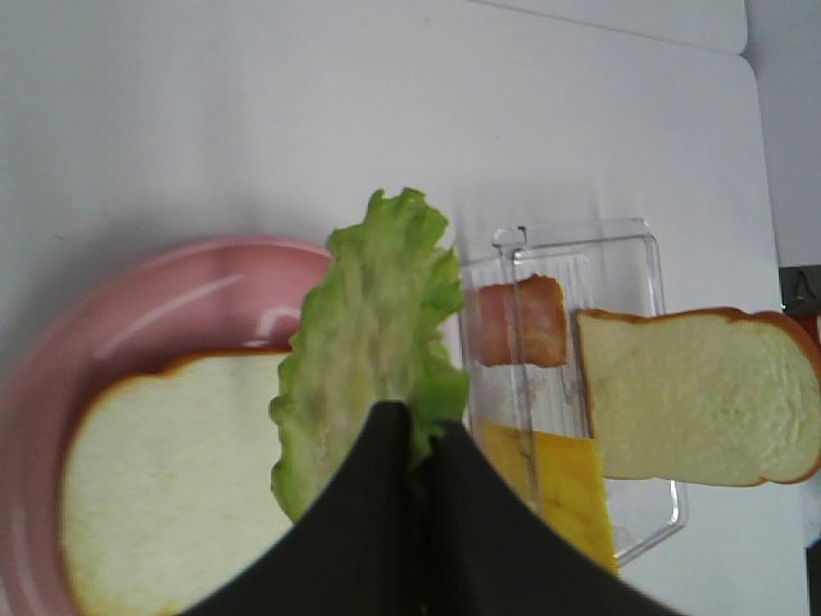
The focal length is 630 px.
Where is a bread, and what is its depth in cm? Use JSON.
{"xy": [702, 397], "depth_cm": 37.0}
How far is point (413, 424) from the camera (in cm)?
10.6
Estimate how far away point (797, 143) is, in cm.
59.3
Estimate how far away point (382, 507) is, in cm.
8.1
